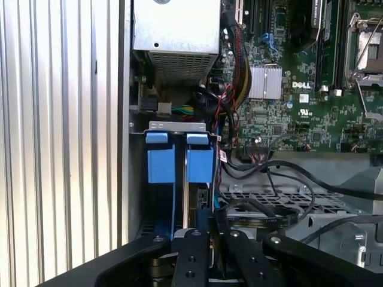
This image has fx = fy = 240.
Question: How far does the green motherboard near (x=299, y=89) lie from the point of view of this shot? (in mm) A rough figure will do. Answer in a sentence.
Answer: It's about 328 millimetres away.

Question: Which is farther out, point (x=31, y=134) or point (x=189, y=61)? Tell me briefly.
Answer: Probably point (x=31, y=134).

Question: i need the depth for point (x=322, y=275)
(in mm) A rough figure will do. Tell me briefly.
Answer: Roughly 80 millimetres from the viewpoint.

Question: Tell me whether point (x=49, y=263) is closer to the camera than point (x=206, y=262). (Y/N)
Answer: N

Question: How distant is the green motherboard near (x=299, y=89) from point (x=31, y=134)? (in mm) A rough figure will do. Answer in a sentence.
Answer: The distance is about 374 millimetres.

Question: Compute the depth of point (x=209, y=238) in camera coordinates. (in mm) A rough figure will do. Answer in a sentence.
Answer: It's roughly 105 millimetres from the lens.

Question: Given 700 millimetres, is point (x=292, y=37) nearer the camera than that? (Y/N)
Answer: Y

